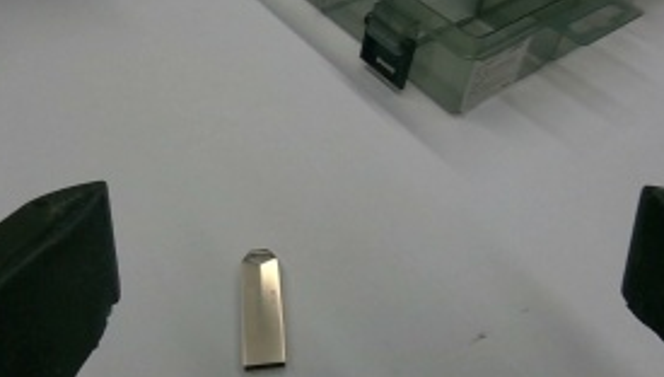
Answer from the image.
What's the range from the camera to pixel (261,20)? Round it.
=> I'd estimate 27 centimetres.
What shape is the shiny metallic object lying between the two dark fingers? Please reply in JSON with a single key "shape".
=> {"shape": "elongated rectangle with a tapered top end"}
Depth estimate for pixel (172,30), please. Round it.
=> About 26 centimetres.
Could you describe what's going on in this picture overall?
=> A small, shiny metal stick that looks like a USB flash drive lies on a plain white surface. Behind it, at the top of the view, is part of a see-through greenish-grey plastic case with a dark latch. Two dark gripper fingers reach in from the left and right edges.
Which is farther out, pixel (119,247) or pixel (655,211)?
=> Pixel (119,247) sits farther back.
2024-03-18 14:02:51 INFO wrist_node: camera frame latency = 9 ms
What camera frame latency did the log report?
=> The log reported a camera frame latency of 9 ms.
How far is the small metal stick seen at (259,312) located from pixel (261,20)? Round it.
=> The distance is about 16 centimetres.
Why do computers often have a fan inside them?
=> The fan moves air over hot parts such as the processor to keep them from overheating.
